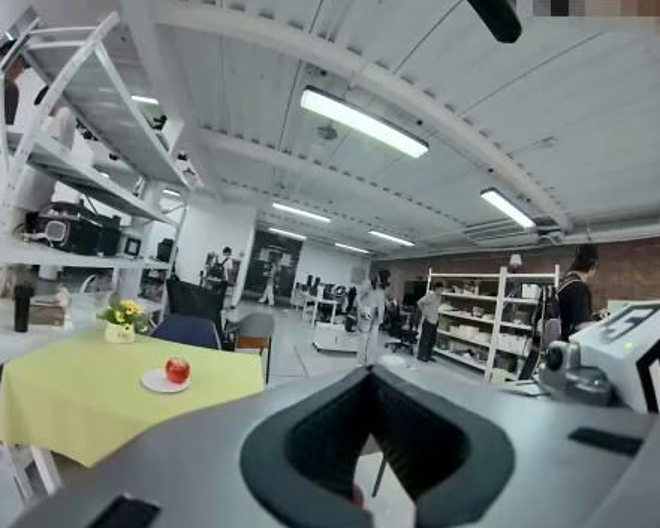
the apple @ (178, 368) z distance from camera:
0.62 m
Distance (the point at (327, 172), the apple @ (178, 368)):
3.28 m
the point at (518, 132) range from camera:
1.54 m
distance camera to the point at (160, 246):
5.46 m
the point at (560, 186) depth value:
1.94 m
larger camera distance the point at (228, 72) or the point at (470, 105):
The point at (228, 72)
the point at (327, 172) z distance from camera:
3.37 m
